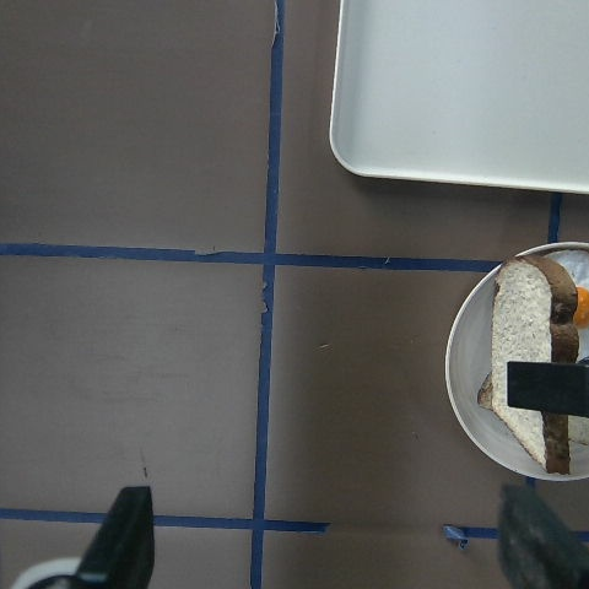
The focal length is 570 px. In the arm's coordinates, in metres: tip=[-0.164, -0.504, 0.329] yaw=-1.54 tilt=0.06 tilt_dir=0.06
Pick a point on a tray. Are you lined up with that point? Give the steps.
Tray: at (492, 92)
Going straight down, the gripper lands at: (295, 343)
Offset right in the image ≈ 0.167 m
Offset up in the image ≈ 0.208 m
Image right, in the arm's axes = (cos(yaw), sin(yaw)) = (cos(-1.54), sin(-1.54)) = (0.031, -1.000)
Image up, in the arm's axes = (-sin(yaw), cos(yaw)) = (1.000, 0.031)
Move = offset right · image right + offset up · image up = 0.167 · (0.031, -1.000) + 0.208 · (1.000, 0.031) = (0.213, -0.161) m
New position = tip + move = (-0.164, -0.504) + (0.213, -0.161) = (0.049, -0.665) m
Length of the move = √(0.213² + (-0.161)²) = 0.267 m
Lined up (within 0.02 m)? 0.267 ≥ 0.02, so no
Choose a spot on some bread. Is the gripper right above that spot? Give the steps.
Bread: at (534, 330)
Going straight down, the gripper lands at: (295, 343)
Offset right in the image ≈ 0.175 m
Offset up in the image ≈ 0.017 m
Image right, in the arm's axes = (cos(yaw), sin(yaw)) = (cos(-1.54), sin(-1.54)) = (0.031, -1.000)
Image up, in the arm's axes = (-sin(yaw), cos(yaw)) = (1.000, 0.031)
Move = offset right · image right + offset up · image up = 0.175 · (0.031, -1.000) + 0.017 · (1.000, 0.031) = (0.022, -0.174) m
New position = tip + move = (-0.164, -0.504) + (0.022, -0.174) = (-0.142, -0.678) m
Length of the move = √(0.022² + (-0.174)²) = 0.175 m
Lined up (within 0.02 m)? 0.175 ≥ 0.02, so no
